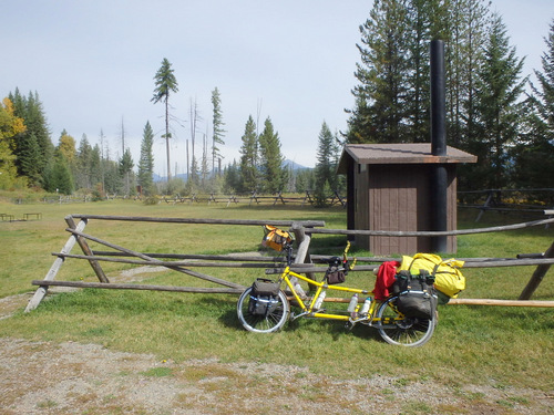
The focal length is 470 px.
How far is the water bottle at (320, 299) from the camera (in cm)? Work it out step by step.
Opposite edges: (324, 290), (315, 310)
True span ≈ 24.3 cm
Apparent span = √((324 - 315)² + (310 - 290)²) = 22 px
Depth = focal length × true span / apparent span = 470 × 24.3 / 22 = 519.1 cm
